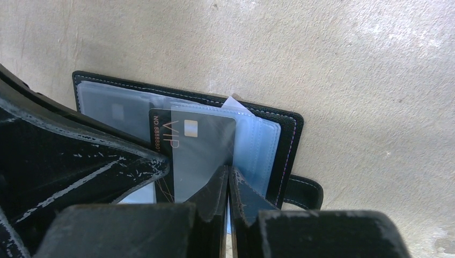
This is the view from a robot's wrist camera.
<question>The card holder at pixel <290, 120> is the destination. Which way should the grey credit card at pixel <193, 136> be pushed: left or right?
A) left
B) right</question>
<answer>B)</answer>
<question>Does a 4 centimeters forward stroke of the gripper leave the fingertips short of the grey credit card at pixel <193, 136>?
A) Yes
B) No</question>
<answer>B)</answer>
